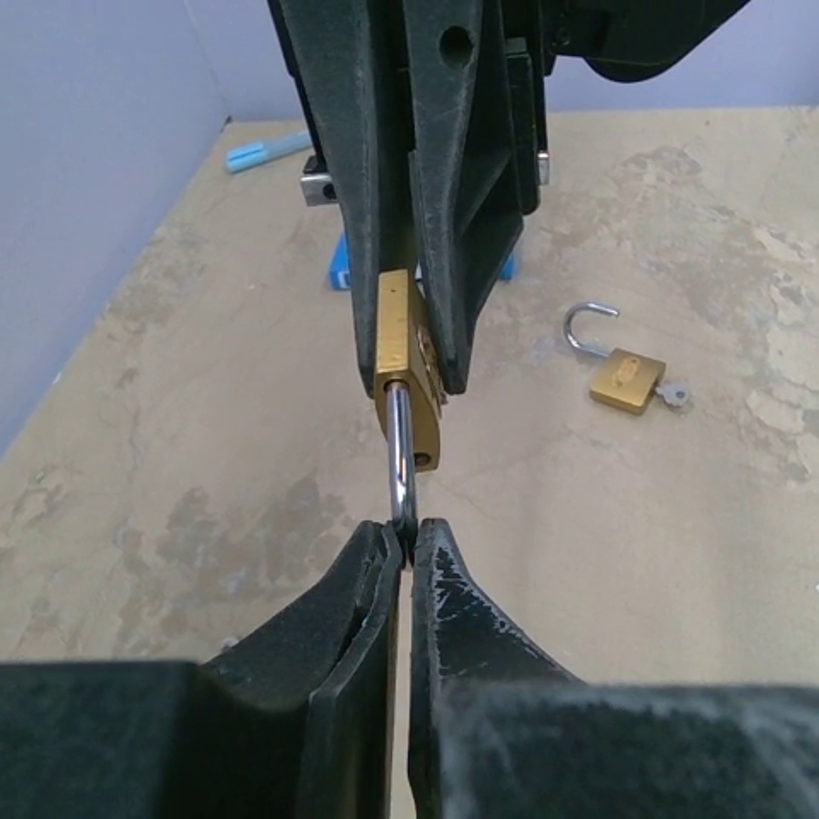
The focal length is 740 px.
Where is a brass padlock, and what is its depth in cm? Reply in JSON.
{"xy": [403, 336], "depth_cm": 16.0}
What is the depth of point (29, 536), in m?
0.535
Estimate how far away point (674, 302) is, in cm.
58.6
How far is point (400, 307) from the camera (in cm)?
16.4
